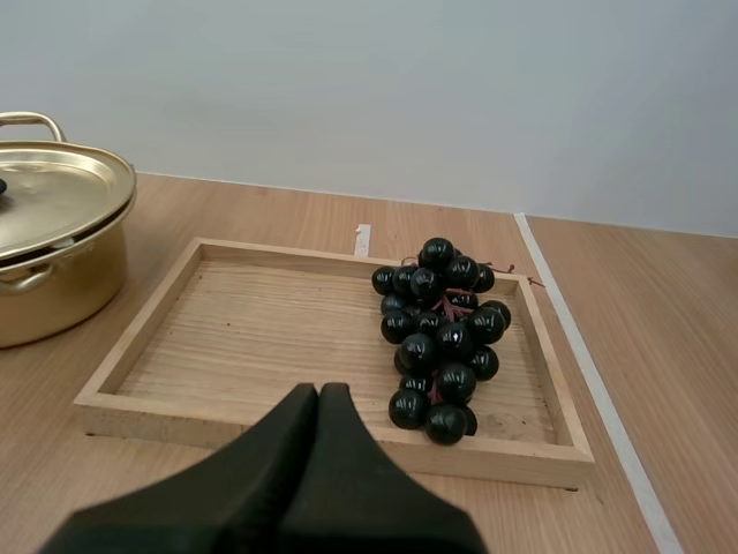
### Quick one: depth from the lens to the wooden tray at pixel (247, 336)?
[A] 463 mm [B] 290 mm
[B]

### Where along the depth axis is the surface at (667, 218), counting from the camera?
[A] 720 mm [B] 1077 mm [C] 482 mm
[C]

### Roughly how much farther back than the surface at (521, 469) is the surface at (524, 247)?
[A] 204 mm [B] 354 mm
[A]

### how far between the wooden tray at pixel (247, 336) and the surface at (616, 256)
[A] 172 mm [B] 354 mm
[B]

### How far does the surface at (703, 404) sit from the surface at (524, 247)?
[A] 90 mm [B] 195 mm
[B]

